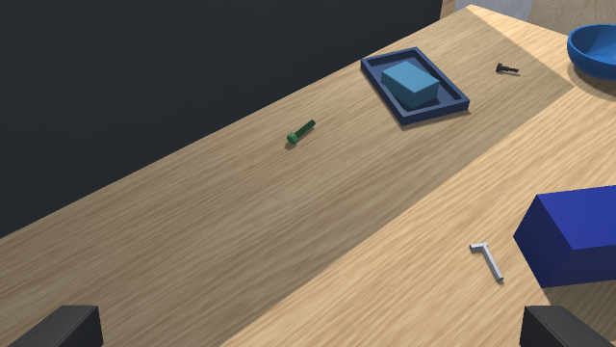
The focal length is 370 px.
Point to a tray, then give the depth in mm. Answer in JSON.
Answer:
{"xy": [426, 110], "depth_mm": 448}

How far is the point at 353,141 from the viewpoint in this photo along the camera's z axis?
1.455ft

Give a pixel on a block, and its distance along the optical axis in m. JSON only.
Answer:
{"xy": [570, 236], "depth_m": 0.265}

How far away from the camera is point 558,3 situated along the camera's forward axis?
77.7 cm

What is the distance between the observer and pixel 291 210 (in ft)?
1.25

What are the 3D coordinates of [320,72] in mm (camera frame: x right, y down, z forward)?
(21, -173, 631)

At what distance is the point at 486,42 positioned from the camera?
22.35 inches

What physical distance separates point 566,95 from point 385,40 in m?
0.32

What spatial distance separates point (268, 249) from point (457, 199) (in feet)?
0.64

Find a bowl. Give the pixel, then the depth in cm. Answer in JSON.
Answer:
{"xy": [596, 47], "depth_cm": 51.0}

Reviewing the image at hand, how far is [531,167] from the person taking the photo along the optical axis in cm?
39.0

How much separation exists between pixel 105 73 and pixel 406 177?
36.5 centimetres

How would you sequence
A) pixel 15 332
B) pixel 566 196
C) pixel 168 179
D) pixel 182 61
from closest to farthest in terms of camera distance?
pixel 566 196
pixel 15 332
pixel 168 179
pixel 182 61

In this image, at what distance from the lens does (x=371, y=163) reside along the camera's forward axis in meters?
0.42

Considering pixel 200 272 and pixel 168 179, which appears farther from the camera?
pixel 168 179

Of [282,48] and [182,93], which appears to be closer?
[182,93]

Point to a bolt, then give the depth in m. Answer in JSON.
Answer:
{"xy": [299, 132], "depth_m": 0.450}

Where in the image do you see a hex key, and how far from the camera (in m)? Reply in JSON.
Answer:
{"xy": [488, 258], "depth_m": 0.319}

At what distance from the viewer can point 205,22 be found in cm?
46.4

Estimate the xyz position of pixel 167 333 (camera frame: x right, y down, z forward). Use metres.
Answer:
(-0.116, 0.133, 0.304)

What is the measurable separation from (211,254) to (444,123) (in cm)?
31.0

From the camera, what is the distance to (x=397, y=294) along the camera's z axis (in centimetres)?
30.9
